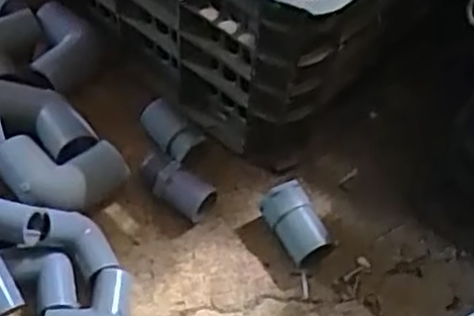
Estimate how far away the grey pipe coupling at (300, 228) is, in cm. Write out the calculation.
Opposite edges: (274, 186), (317, 261)
Actual size ≈ 6.6 cm
Size in the image = √((317 - 274)² + (261 - 186)²) = 86 px
Focal length ≈ 700 px
Depth = focal length × actual size / size in the image = 700 × 6.6 / 86 = 53.7 cm
